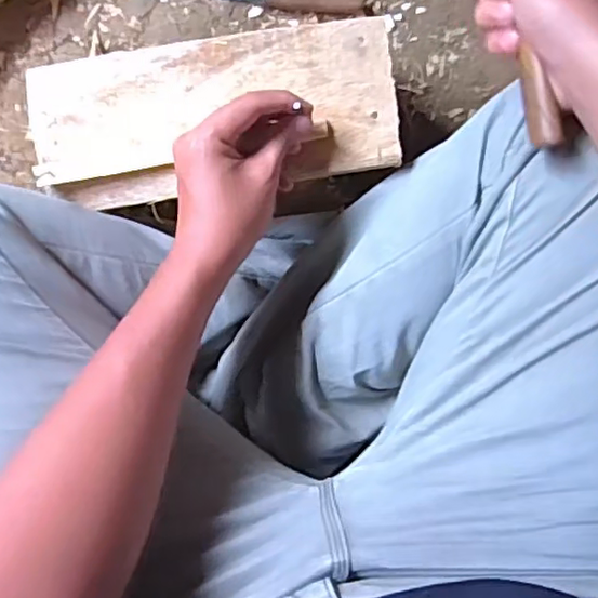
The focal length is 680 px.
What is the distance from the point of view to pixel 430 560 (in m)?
0.43

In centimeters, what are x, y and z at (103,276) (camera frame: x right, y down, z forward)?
(-13.5, -1.8, 48.4)

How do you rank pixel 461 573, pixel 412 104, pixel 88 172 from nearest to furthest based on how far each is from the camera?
pixel 461 573 < pixel 88 172 < pixel 412 104

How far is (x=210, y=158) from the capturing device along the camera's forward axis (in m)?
0.44

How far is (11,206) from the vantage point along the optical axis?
460mm

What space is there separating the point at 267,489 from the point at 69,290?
0.612 ft

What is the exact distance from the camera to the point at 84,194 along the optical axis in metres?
0.53

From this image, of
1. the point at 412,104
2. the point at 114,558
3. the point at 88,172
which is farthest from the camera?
the point at 412,104

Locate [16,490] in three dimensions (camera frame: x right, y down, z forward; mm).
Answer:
(-139, 93, 362)

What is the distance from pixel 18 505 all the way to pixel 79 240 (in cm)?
18.7

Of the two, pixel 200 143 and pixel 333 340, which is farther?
pixel 333 340

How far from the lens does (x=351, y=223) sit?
53.9 cm

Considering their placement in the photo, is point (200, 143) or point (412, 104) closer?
point (200, 143)

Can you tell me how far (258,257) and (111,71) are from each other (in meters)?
0.19

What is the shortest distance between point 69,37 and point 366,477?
46.6 cm

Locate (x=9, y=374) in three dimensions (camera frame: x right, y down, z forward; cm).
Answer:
(-17.1, 4.3, 42.6)

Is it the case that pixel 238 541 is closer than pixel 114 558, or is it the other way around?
pixel 114 558

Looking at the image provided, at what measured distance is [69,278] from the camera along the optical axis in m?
0.47

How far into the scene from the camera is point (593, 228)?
1.350 feet

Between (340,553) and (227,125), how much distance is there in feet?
0.90

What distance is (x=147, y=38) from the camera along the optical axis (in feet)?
2.04

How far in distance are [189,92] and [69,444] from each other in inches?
10.57

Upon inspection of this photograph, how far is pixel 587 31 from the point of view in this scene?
1.167ft
